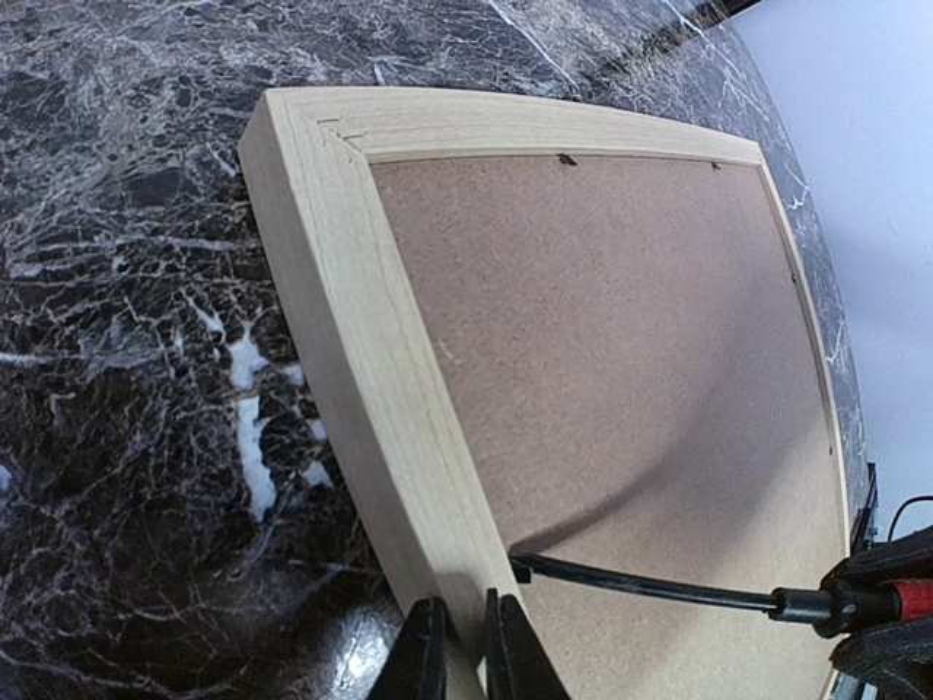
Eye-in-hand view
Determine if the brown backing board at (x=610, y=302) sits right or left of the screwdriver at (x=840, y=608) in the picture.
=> left
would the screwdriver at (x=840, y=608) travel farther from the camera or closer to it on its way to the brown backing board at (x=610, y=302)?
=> farther
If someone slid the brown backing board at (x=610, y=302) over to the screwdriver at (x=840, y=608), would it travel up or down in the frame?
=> down
